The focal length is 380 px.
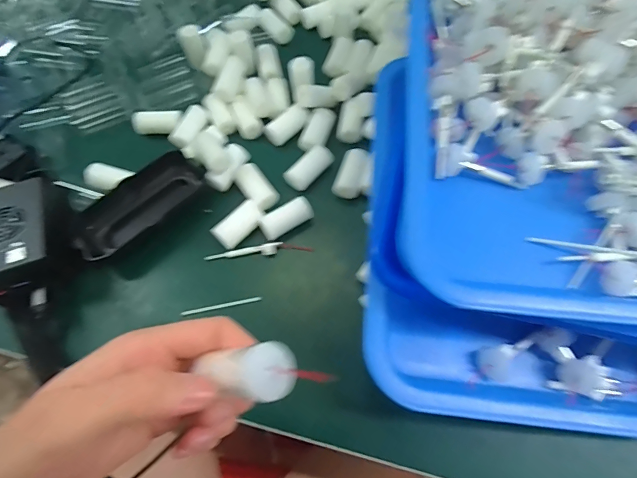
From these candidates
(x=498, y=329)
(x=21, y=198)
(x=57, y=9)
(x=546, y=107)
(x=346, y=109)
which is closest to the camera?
(x=546, y=107)

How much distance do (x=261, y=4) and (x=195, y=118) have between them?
168mm

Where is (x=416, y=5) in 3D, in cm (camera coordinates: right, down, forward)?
(7.1, -16.9, 27.2)

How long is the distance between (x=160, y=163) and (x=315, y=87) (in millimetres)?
156

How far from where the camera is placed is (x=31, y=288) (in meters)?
0.28

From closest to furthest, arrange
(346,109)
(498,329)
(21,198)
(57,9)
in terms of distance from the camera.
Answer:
(498,329) < (21,198) < (346,109) < (57,9)

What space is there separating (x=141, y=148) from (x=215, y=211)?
0.13 metres

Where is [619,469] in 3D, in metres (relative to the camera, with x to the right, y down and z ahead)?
(0.198, 0.152, 0.249)

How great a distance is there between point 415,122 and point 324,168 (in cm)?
11.4

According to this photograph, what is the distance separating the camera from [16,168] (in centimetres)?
34.3

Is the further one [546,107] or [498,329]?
[498,329]

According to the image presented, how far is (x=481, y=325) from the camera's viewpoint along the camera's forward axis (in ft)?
0.83

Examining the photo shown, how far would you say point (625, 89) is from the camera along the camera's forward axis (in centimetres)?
23.6

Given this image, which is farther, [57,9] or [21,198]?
[57,9]

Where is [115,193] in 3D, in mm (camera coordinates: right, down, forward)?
(-171, -38, 318)

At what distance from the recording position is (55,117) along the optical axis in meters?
0.38

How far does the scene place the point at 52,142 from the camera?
371 millimetres

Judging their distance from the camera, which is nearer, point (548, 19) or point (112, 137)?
point (548, 19)

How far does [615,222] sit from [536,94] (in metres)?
0.09

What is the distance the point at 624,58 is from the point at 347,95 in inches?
8.11

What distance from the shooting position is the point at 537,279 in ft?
0.76

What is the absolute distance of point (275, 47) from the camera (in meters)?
0.40

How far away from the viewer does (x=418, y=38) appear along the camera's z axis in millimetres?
264
